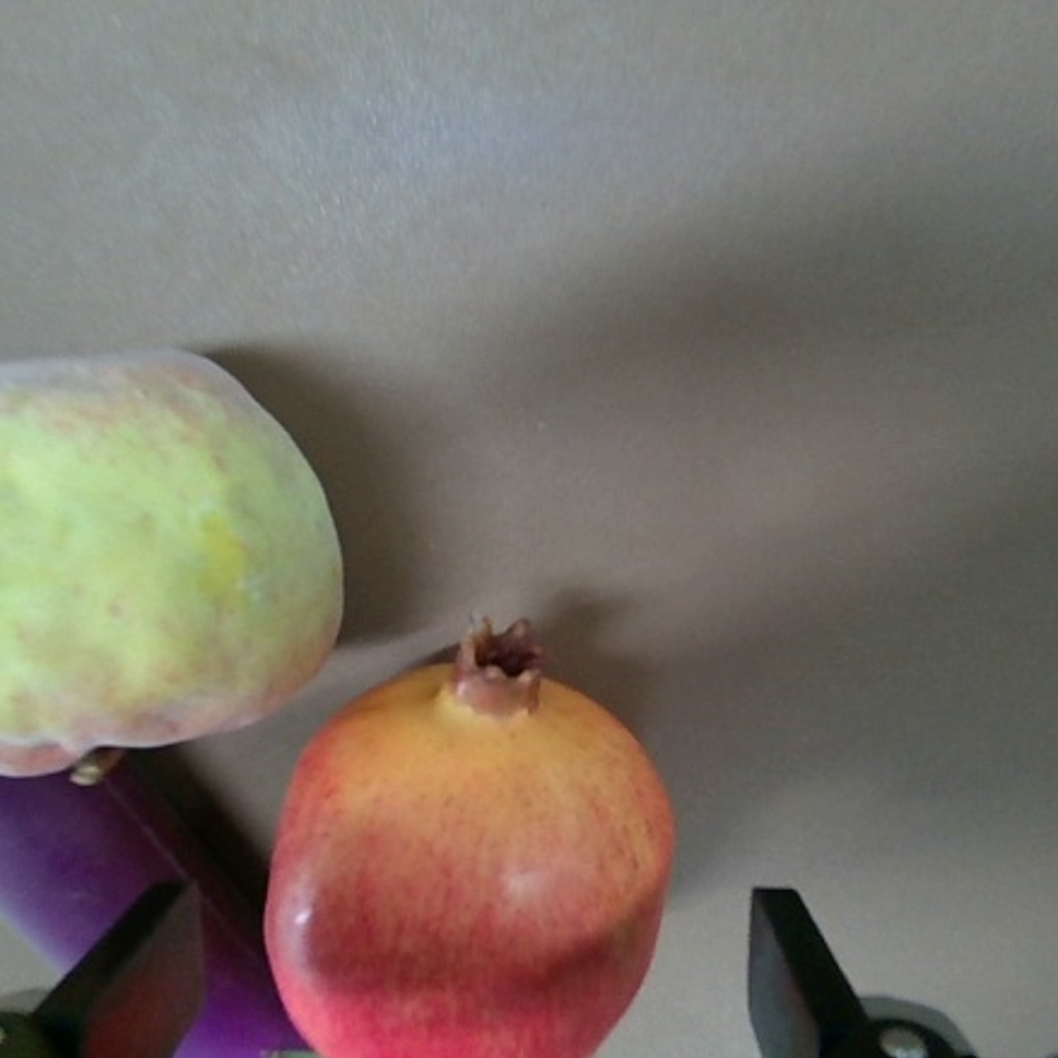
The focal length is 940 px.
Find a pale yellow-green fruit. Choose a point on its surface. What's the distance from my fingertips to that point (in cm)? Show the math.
Where the fingertips would meet: pixel (484, 909), depth ~ 16.4 cm
Pale yellow-green fruit: pixel (75, 555), depth ~ 13.2 cm
Ahead = object depth - fingertip depth = 13.2 - 16.4 = -3.2 cm
Right of the fingertips ~ -5.6 cm
Down from the fingertips ~ -6.2 cm
Distance = sqrt(ahead**2 + right**2 + down**2) = sqrt((-3.2)**2 + (-5.6)**2 + (-6.2)**2) = 8.9 cm
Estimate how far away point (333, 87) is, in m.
0.164
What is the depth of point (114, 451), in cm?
13.5
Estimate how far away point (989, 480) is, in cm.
17.5
